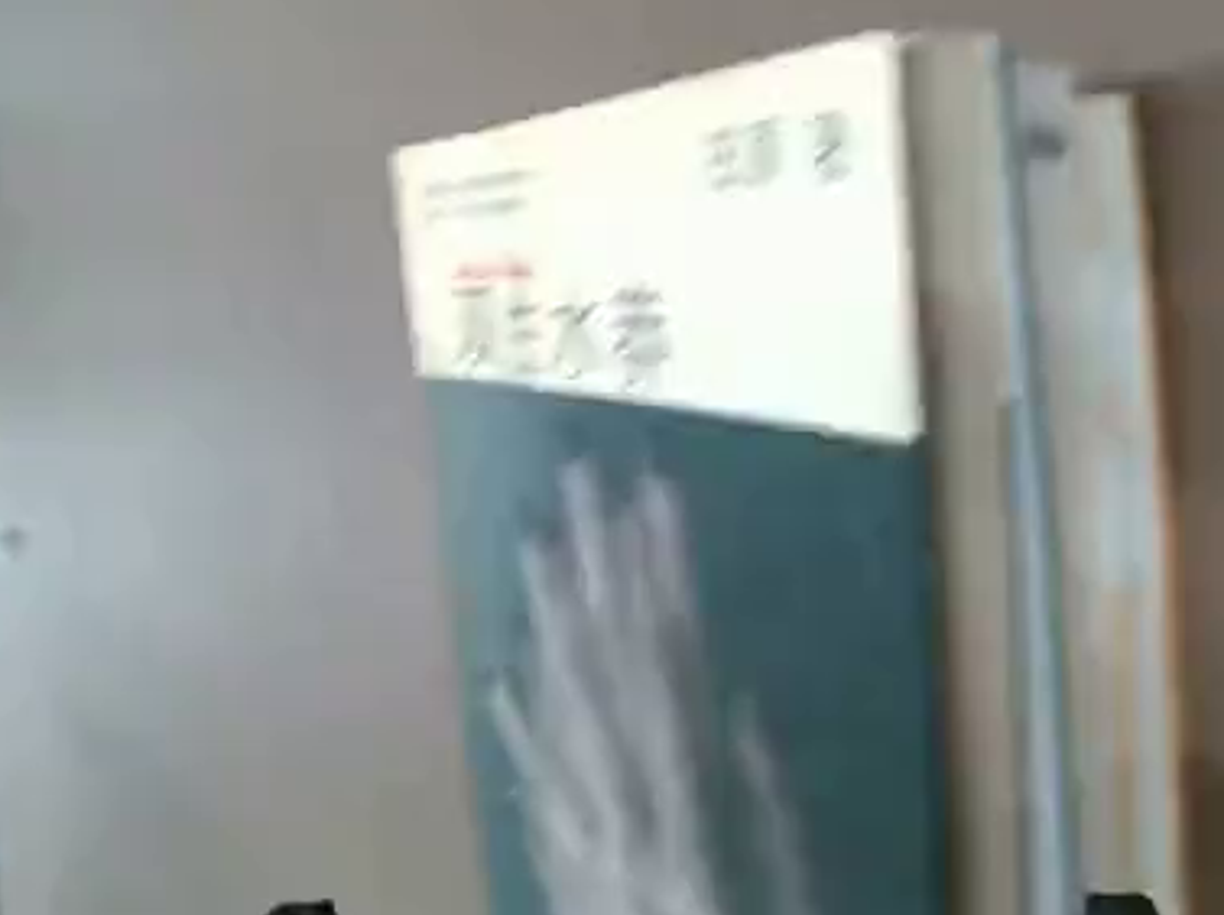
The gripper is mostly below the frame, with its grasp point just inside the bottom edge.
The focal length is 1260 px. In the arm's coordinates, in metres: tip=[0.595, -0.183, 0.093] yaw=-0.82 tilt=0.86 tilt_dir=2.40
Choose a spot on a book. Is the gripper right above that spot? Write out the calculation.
Book: at (696, 657)
Spot straight below the gripper: (908, 824)
Error right in the picture ≈ -0.053 m
Error up in the picture ≈ 0.011 m
Picture right, in the arm's axes = (cos(yaw), sin(yaw)) = (cos(-0.82), sin(-0.82)) = (0.682, -0.731)
Picture up, in the arm's axes = (-sin(yaw), cos(yaw)) = (0.731, 0.682)
Move = error right × picture right + error up × picture up = -0.053 × (0.682, -0.731) + 0.011 × (0.731, 0.682) = (-0.028, 0.046) m
Goal = tip + move = (0.595, -0.183) + (-0.028, 0.046) = (0.567, -0.137) m
Length of the move = √((-0.028)² + 0.046²) = 0.054 m
Lined up (within 0.02 m)? 0.054 ≥ 0.02, so no
